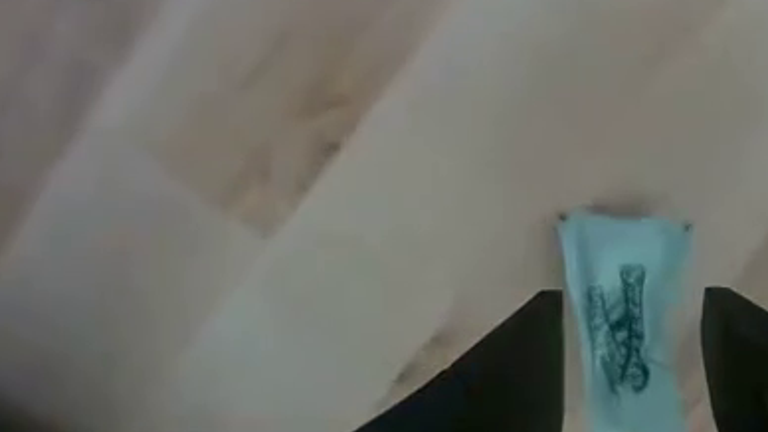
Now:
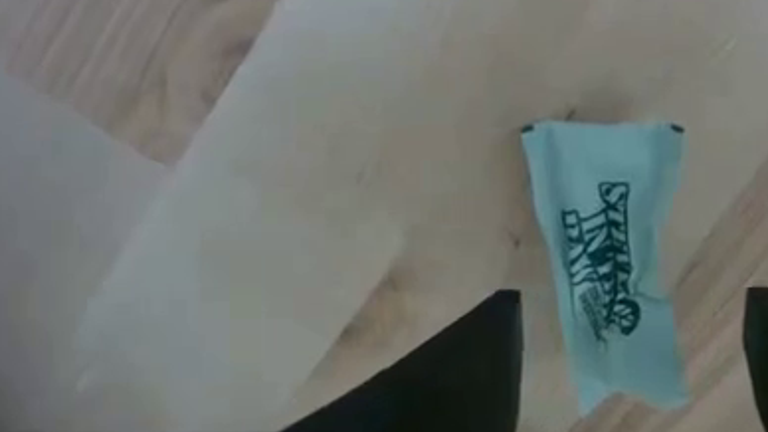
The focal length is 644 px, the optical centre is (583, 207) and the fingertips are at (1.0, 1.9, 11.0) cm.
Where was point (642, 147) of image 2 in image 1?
[656, 239]
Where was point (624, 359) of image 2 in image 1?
[634, 412]
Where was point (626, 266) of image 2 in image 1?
[640, 335]
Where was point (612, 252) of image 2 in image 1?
[628, 323]
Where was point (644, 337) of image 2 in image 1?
[651, 395]
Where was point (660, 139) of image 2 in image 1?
[670, 234]
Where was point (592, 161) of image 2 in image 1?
[615, 249]
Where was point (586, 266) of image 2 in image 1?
[606, 333]
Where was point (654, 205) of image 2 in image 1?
[664, 286]
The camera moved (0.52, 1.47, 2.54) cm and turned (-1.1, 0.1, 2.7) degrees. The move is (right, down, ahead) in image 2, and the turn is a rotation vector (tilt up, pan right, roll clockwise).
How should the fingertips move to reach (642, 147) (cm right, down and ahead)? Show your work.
In image 1: (656, 239)
Lens distortion: small
With the camera's turn undone = (656, 239) rotated by (1.1, -0.1, -2.7) degrees = (656, 223)
Disparity in y = 223 - 147 = 76 px
Pixels from centre = 223 - 207 = 16 px
Depth = (focal length * move down - pixels from centre * move ahead) / disparity = (644 * 1.47 - 16 * 2.54) / 76 = (946.68 - 40.64) / 76 = 906.04 / 76 = 11.9 cm
Right of the camera = (x - centre x) * depth / focal length = (642 - 583) * 11.9 / 644 = 1.1 cm
Down from the camera = (y - centre y) * depth / focal length = (147 - 207) * 11.9 / 644 = -1.1 cm
Offset = (right, down, depth) - fingertips = (1.1, -1.1, 11.9) - (1.0, 1.9, 11.0) = (0.1, -3.0, 0.9) cm
Between the fingers? no
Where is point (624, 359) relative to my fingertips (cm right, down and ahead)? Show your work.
In image 1: (634, 412)
Lens distortion: small
With the camera's turn undone = (634, 412) rotated by (1.1, -0.1, -2.7) degrees = (642, 396)
Disparity in y = 396 - 359 = 37 px
Pixels from centre = 396 - 207 = 189 px
Depth = (focal length * move down - pixels from centre * move ahead) / disparity = (644 * 1.47 - 189 * 2.54) / 37 = (946.68 - 480.06) / 37 = 466.62 / 37 = 12.6 cm
Right of the camera = (x - centre x) * depth / focal length = (624 - 583) * 12.6 / 644 = 0.8 cm
Down from the camera = (y - centre y) * depth / focal length = (359 - 207) * 12.6 / 644 = 3.0 cm
Offset = (right, down, depth) - fingertips = (0.8, 3.0, 12.6) - (1.0, 1.9, 11.0) = (-0.2, 1.1, 1.6) cm
Between the fingers? maybe
